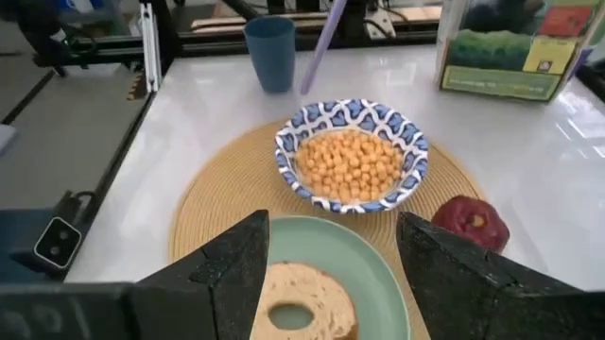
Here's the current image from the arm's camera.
I'm about to grab the bowl at pixel (362, 114). How wide is it?
A: 17 centimeters
B: 11 centimeters
A
What distance separates the bowl at pixel (362, 114) from the camera?
A: 79 centimeters
B: 42 centimeters
B
